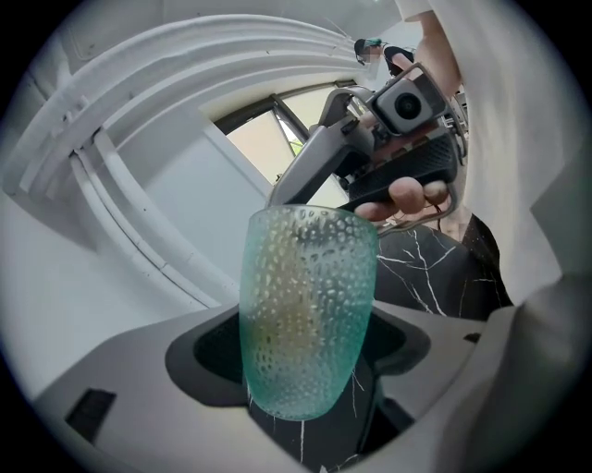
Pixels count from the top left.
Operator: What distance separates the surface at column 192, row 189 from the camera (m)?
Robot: 0.685 m
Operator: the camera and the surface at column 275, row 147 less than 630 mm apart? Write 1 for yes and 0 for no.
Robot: 0
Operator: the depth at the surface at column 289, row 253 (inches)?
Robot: 2.8 in
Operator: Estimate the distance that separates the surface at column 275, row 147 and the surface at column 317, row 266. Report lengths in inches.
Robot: 66.7 in
